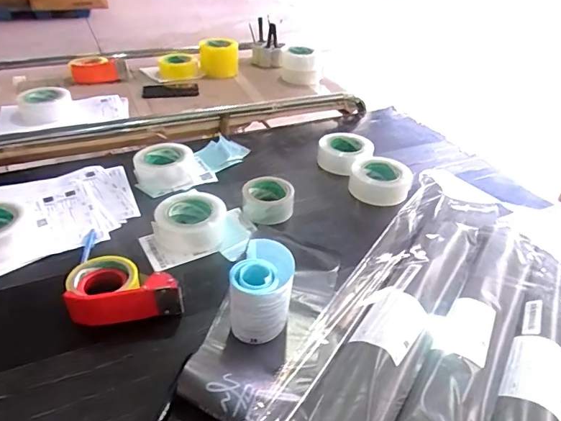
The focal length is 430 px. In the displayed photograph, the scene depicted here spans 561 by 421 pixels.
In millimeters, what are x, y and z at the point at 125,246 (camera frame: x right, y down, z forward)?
(-283, 66, 772)

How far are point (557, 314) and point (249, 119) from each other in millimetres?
852

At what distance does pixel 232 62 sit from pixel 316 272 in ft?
3.043

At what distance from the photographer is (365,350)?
0.506 meters

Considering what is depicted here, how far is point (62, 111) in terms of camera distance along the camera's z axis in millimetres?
1089

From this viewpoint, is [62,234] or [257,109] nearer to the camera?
[62,234]

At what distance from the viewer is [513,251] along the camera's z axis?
692 millimetres

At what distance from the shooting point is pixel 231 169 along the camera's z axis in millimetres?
1009

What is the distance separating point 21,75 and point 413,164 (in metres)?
1.272

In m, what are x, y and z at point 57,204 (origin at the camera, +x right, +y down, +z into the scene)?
(-0.452, -0.013, 0.853)

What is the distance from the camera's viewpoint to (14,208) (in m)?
0.773

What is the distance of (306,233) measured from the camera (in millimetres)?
797

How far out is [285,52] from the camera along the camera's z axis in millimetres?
1404

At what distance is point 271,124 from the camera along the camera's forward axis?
1.223m

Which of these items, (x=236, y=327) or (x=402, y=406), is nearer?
(x=402, y=406)

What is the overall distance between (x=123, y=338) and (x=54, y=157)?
2.067 ft

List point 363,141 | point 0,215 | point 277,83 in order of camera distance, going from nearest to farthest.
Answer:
point 0,215, point 363,141, point 277,83

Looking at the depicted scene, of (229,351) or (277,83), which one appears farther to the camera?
(277,83)

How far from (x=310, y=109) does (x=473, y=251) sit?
2.339ft

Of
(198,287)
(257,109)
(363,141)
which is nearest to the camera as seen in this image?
(198,287)

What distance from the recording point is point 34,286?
0.672 meters

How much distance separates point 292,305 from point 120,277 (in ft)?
0.872

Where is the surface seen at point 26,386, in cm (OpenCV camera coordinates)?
(-32.1, 22.2, 52.8)
